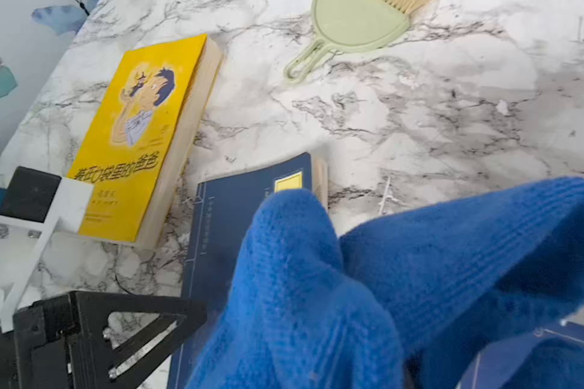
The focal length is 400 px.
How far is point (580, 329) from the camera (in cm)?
23.8
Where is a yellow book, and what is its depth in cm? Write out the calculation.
Location: (140, 136)
Opposite edges: (101, 238), (172, 42)
Apparent size = sqrt((172 - 101)^2 + (238 - 42)^2) = 208 px
True size: about 21.1 cm
Distance = focal length * true size / apparent size = 400 * 21.1 / 208 = 40.6 cm
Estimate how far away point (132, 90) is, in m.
0.46
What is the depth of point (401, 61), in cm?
37.7
